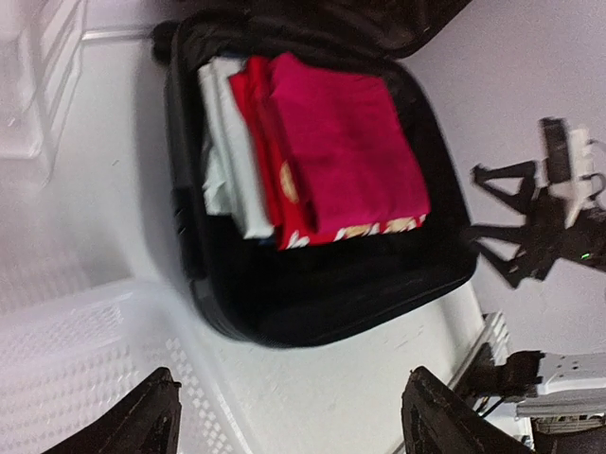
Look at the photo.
Estimate how far from the lens point x=332, y=258 is. Use cm. Answer in JSON.
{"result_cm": 37.7}
How much distance separates the camera from point x=417, y=203? Use cm. Answer in JSON.
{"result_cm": 39.3}
nearer the camera? point x=472, y=357 or point x=379, y=343
Answer in JSON.
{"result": "point x=379, y=343"}
How far into the scene is point x=176, y=328, counting from the camera? Use cm. Answer in JSON.
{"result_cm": 29.7}
